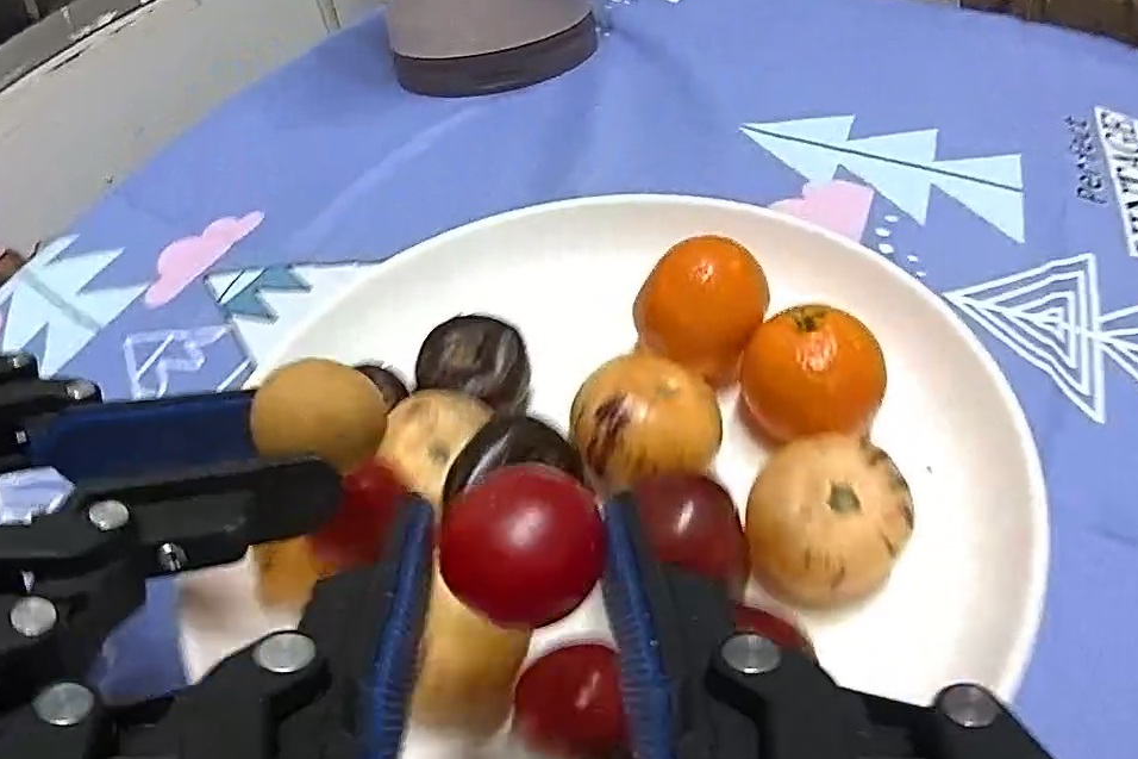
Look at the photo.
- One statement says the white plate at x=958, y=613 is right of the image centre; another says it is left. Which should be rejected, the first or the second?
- the second
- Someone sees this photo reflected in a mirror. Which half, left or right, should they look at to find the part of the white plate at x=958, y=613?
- left
